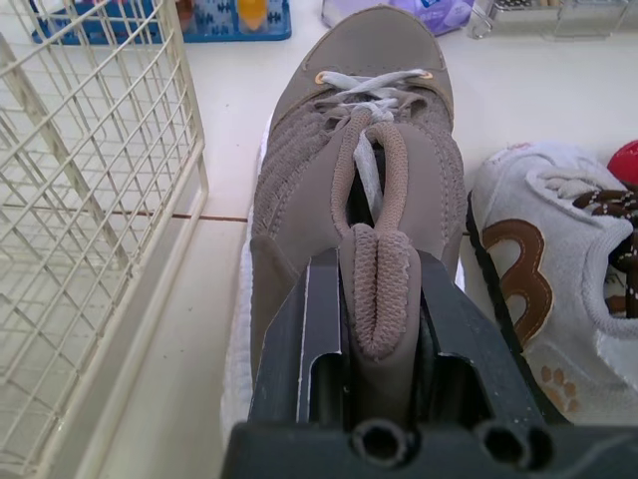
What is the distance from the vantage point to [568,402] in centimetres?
13.7

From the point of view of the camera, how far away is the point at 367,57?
184mm

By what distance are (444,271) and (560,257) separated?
9.5 cm

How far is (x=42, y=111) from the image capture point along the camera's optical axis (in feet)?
0.370

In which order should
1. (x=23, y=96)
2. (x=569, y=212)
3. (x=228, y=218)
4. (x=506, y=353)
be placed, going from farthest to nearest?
1. (x=228, y=218)
2. (x=569, y=212)
3. (x=23, y=96)
4. (x=506, y=353)

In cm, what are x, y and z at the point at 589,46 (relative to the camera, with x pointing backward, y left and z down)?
(-35.6, -24.9, -17.7)

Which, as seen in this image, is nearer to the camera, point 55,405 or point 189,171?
point 55,405

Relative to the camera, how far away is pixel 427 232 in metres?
0.096

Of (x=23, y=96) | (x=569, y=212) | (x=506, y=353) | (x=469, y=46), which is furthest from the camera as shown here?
(x=469, y=46)

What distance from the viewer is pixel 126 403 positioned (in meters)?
0.150

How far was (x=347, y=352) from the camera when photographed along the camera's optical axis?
0.198 feet

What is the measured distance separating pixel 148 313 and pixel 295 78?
0.421 ft

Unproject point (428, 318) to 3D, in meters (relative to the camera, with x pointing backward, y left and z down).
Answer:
(-0.065, -0.018, 0.013)

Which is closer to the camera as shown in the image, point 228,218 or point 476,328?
point 476,328

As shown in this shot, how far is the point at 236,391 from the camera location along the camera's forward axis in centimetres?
14.6

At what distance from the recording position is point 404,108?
14.7 centimetres

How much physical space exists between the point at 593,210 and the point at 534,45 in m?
0.277

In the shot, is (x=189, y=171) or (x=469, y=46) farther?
(x=469, y=46)

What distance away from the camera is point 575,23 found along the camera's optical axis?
376 mm

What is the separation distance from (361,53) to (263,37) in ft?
0.670

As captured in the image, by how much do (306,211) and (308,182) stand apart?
10 millimetres

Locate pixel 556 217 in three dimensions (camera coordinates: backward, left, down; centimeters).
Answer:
(-15.7, -9.6, -0.9)

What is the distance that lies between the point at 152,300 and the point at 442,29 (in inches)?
13.83
